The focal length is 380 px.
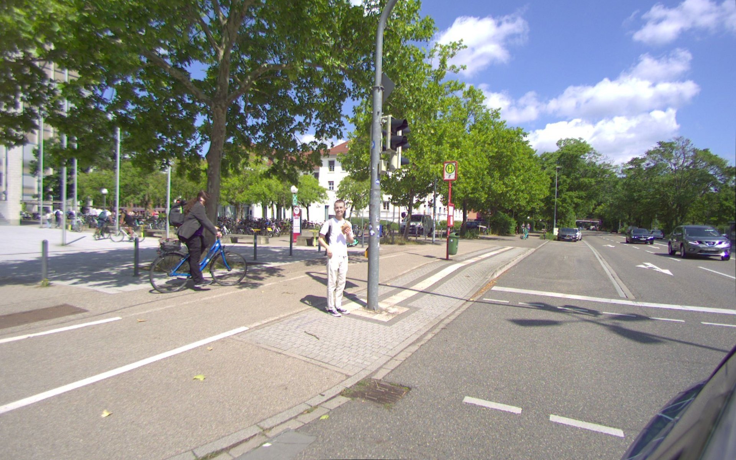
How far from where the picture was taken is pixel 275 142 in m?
13.2

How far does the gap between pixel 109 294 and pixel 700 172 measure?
7469cm

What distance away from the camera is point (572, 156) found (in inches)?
2454

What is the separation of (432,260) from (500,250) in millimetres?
6480

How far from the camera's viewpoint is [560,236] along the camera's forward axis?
39.9 metres

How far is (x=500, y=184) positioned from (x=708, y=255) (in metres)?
12.8

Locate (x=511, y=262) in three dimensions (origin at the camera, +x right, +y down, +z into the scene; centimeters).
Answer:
(520, 124, 1328)

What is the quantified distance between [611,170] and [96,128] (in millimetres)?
69200

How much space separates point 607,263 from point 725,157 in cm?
6194

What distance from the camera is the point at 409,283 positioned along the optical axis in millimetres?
8977

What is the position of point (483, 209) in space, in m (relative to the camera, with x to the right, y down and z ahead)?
(16.28, -2.03, 51.37)

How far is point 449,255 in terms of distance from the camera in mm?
13035

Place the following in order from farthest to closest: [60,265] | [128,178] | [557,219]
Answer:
[557,219] > [128,178] > [60,265]

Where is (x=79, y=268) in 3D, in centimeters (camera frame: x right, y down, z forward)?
(-741, 107, 994)

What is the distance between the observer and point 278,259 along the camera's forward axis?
37.8 feet

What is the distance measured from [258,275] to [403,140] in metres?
4.55

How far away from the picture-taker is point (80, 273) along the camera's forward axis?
8.94 m

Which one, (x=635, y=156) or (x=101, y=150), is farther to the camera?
(x=635, y=156)

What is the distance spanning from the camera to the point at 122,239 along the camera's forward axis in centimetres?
2328

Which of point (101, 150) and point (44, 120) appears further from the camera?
point (101, 150)

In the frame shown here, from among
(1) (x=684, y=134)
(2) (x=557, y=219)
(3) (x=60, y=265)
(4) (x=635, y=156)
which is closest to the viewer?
(3) (x=60, y=265)

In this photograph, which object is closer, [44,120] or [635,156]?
[44,120]

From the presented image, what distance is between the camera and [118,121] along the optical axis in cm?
986
